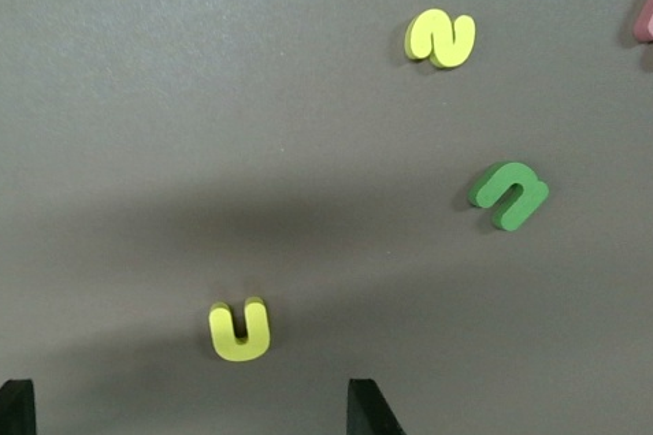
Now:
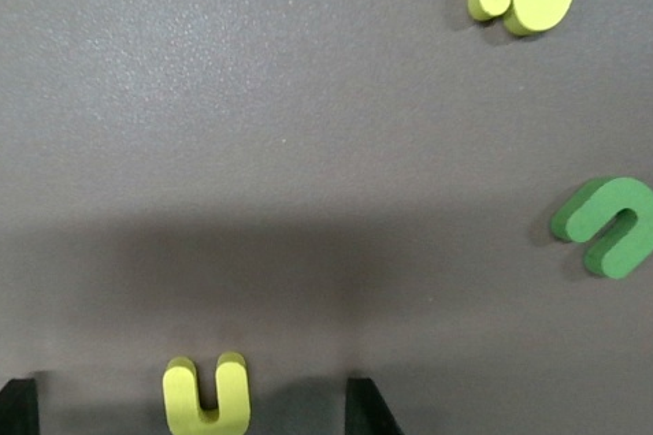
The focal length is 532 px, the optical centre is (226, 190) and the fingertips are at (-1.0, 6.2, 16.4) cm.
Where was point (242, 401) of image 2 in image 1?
[264, 328]
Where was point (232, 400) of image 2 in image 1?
[256, 328]
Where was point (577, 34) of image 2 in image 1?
[478, 67]
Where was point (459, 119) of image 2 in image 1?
[402, 127]
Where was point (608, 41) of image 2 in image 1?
[499, 71]
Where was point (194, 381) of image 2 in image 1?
[230, 317]
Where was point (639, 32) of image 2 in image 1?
[521, 64]
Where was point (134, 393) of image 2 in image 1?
[188, 328]
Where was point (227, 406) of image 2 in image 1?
[254, 333]
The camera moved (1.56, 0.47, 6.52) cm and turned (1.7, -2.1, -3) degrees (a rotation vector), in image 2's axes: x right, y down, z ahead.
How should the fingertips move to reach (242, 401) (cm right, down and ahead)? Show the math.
In image 1: (264, 328)
Lens distortion: small
Corrected for the turn = (264, 328) rotated by (-1.7, 2.1, 3) degrees = (276, 348)
Disparity in y = 348 - 401 = -53 px
Pixels from centre = 348 - 190 = 158 px
Depth = (focal length * move down - pixels from centre * move ahead) / disparity = (532 * 0.47 - 158 * 6.52) / (-53) = (250.04 - 1030.16) / (-53) = -780.12 / (-53) = 14.7 cm
Right of the camera = (x - centre x) * depth / focal length = (242 - 226) * 14.7 / 532 = 0.4 cm
Down from the camera = (y - centre y) * depth / focal length = (401 - 190) * 14.7 / 532 = 5.8 cm
From the fingertips = (right, down, depth) - fingertips = (0.4, 5.8, 14.7) - (-1.0, 6.2, 16.4) = (1.4, -0.4, -1.7) cm
Between the fingers? yes
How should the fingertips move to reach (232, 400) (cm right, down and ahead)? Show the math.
In image 1: (256, 328)
Lens distortion: small
Corrected for the turn = (256, 328) rotated by (-1.7, 2.1, 3) degrees = (268, 347)
Disparity in y = 347 - 400 = -53 px
Pixels from centre = 347 - 190 = 157 px
Depth = (focal length * move down - pixels from centre * move ahead) / disparity = (532 * 0.47 - 157 * 6.52) / (-53) = (250.04 - 1023.64) / (-53) = -773.6 / (-53) = 14.6 cm
Right of the camera = (x - centre x) * depth / focal length = (232 - 226) * 14.6 / 532 = 0.2 cm
Down from the camera = (y - centre y) * depth / focal length = (400 - 190) * 14.6 / 532 = 5.8 cm
From the fingertips = (right, down, depth) - fingertips = (0.2, 5.8, 14.6) - (-1.0, 6.2, 16.4) = (1.2, -0.4, -1.8) cm
Between the fingers? yes
